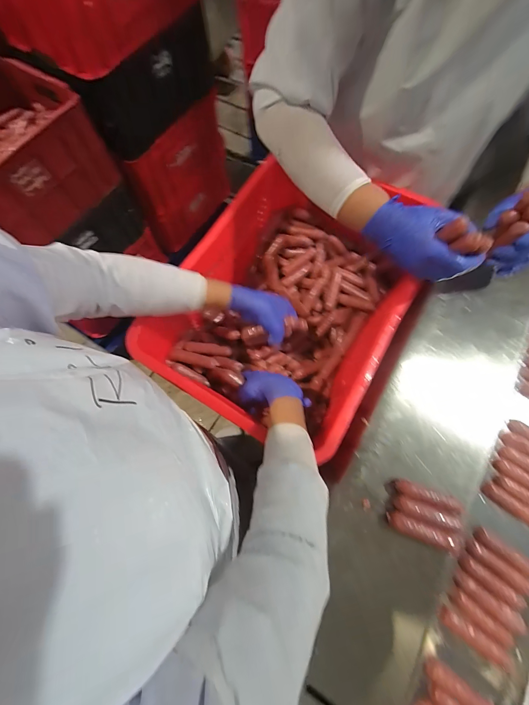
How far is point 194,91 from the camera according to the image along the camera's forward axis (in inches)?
41.14

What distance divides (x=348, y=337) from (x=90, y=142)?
0.889 metres

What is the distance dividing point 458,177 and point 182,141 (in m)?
1.166

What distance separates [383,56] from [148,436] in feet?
1.845

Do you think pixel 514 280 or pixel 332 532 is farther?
pixel 514 280

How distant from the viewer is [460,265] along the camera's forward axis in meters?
0.394

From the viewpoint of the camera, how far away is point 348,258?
2.106 feet

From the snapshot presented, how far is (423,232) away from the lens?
39.1 centimetres

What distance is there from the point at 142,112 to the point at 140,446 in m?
1.365

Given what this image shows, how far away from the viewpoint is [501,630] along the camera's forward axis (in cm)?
37.8

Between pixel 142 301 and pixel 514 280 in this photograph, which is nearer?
pixel 142 301

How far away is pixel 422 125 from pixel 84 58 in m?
1.036

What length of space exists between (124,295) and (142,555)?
31.1cm

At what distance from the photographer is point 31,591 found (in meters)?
0.111

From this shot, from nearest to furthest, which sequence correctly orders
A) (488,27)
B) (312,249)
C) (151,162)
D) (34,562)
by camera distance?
(34,562)
(488,27)
(312,249)
(151,162)

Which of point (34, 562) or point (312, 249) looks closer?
point (34, 562)

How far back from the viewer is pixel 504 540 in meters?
0.414

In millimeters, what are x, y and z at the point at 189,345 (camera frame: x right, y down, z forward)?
(-146, -13, 564)

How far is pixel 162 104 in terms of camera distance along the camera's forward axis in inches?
42.27

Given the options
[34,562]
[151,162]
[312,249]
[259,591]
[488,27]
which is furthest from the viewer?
[151,162]

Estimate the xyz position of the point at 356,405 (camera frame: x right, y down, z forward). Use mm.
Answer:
(131, 75, 414)

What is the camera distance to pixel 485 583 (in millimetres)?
396

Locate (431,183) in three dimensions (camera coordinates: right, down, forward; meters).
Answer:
(0.307, -0.311, 0.532)
